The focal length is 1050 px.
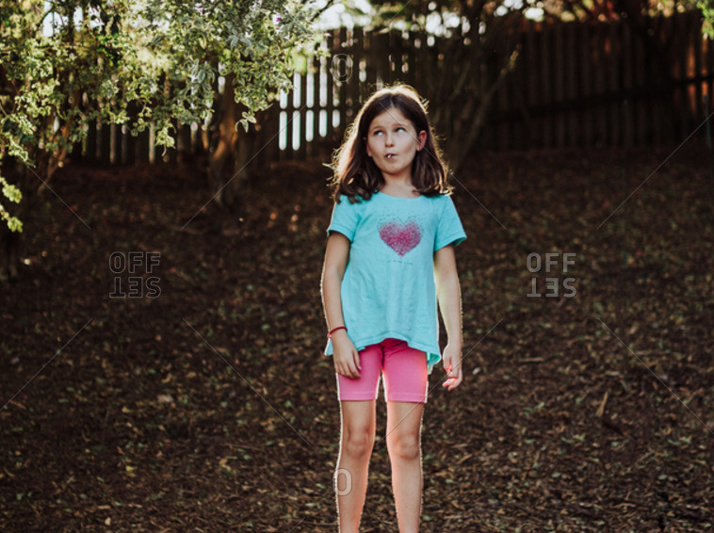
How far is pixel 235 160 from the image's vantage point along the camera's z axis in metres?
10.7

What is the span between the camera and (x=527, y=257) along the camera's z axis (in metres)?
9.32

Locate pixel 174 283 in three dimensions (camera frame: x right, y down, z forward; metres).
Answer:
(-1.55, 0.15, 8.99)

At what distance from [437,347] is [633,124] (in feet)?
33.0

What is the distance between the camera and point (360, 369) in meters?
3.93

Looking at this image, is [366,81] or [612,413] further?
[366,81]

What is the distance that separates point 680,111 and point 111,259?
7.35 m

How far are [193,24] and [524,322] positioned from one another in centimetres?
448

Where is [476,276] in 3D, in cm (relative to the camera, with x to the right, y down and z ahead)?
(104, 9, 912)

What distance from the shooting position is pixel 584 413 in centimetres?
709

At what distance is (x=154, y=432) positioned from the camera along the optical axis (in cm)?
684

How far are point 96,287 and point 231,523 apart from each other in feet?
11.4

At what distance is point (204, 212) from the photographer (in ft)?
34.0

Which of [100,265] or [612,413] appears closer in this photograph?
[612,413]

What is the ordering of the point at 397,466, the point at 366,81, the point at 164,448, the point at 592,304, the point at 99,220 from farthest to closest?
the point at 366,81, the point at 99,220, the point at 592,304, the point at 164,448, the point at 397,466

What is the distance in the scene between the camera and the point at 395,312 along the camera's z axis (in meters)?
3.88

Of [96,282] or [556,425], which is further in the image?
[96,282]

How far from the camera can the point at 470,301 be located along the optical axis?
8.68 meters

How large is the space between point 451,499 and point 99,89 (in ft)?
9.91

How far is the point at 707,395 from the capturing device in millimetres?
7136

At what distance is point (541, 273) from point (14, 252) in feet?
14.9

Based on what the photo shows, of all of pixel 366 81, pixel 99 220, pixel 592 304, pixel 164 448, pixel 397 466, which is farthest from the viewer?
pixel 366 81

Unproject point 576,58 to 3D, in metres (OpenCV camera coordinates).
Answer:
(2.79, -2.62, 13.48)
